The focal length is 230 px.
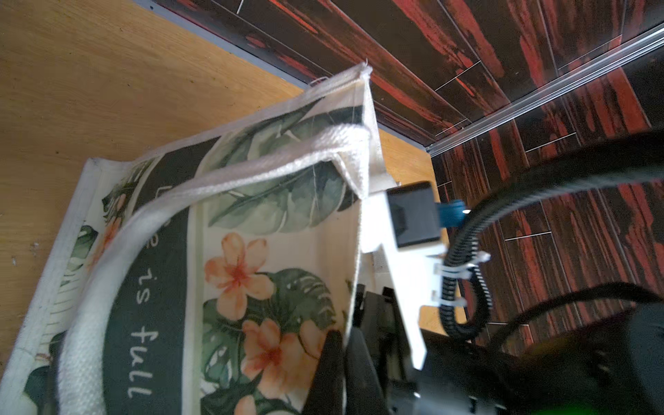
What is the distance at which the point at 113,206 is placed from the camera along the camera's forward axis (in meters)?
0.221

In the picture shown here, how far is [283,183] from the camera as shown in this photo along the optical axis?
4.40 inches

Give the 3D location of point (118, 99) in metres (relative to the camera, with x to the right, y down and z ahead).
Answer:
(-0.267, -0.124, 0.281)

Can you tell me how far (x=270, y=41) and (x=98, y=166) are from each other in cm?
33.2

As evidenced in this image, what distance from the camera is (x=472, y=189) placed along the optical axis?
30.50 inches

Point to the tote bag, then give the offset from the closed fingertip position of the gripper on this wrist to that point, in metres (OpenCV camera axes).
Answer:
[251, 215], offset (-0.042, -0.047, 0.019)

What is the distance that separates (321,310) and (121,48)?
41.3cm

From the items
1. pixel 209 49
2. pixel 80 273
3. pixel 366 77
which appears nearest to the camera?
pixel 366 77

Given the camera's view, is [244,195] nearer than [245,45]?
Yes

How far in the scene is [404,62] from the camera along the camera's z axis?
502mm

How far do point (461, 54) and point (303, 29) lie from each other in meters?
0.336

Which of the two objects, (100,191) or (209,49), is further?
(209,49)

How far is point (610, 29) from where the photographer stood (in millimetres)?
479

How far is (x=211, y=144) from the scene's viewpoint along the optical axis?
6.18 inches

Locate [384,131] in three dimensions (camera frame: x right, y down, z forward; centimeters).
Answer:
(14.1, -22.1, 70.7)

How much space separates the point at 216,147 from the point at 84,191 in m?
0.204

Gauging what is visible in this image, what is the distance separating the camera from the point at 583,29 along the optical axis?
47.1 centimetres

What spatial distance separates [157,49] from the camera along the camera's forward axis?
1.079 feet
